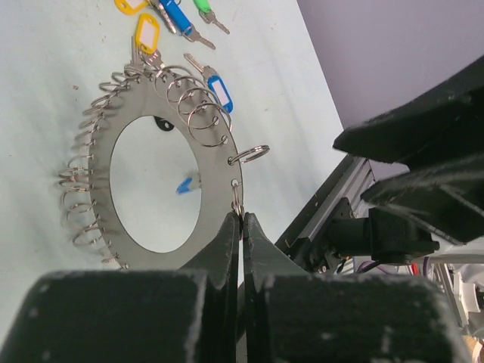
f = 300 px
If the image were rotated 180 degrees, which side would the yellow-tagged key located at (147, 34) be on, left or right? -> Right
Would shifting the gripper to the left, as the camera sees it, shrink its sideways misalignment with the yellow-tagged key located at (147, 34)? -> Yes
